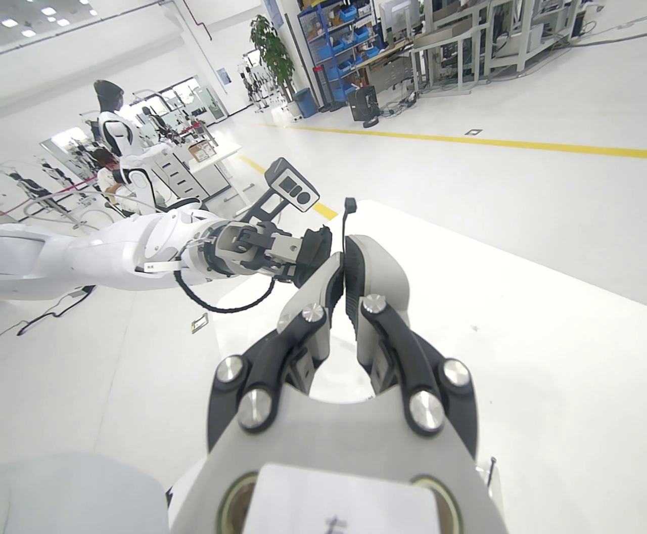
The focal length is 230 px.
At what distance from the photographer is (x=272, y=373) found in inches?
2.57

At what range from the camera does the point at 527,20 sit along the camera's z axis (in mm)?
2490

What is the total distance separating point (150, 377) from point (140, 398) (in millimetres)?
120

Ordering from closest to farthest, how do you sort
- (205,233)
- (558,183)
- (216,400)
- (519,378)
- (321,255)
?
1. (216,400)
2. (321,255)
3. (205,233)
4. (519,378)
5. (558,183)

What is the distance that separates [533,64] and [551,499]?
4.309 meters

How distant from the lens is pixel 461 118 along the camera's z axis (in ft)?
8.268

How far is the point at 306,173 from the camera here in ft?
9.608

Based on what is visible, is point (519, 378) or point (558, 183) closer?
point (519, 378)

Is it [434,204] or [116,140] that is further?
[116,140]

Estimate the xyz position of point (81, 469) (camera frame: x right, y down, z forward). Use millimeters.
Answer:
(-310, 260, 261)

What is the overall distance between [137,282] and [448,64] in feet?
14.844

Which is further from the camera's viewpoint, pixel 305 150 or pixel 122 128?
pixel 305 150

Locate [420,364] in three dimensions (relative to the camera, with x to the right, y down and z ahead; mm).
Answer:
(23, 34, 67)

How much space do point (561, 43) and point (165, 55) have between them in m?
7.272

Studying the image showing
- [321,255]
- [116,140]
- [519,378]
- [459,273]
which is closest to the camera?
[321,255]

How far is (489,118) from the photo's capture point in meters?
2.293

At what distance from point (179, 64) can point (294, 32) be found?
10.830ft

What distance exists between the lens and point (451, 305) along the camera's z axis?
16.66 inches

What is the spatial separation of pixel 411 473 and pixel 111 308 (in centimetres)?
311.8

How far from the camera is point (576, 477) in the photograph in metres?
0.241

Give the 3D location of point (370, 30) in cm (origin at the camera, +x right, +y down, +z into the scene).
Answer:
(45.9, -362.6, 371.9)

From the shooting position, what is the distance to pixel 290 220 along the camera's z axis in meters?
2.179

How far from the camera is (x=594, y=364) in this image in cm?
30.2
